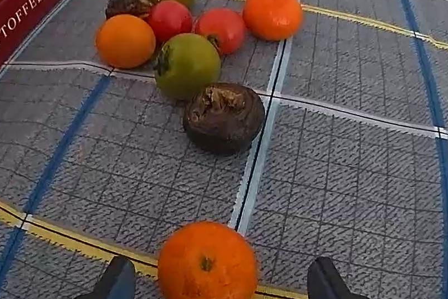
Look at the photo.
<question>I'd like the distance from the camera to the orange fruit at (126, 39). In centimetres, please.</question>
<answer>18.6 cm</answer>
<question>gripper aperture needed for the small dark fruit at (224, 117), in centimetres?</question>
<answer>3.8 cm</answer>
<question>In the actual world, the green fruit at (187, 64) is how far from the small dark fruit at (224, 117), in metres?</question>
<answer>0.037 m</answer>
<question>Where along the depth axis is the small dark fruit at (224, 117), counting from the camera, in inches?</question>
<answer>6.1 in</answer>
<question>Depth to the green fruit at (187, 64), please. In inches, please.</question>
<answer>6.5 in</answer>
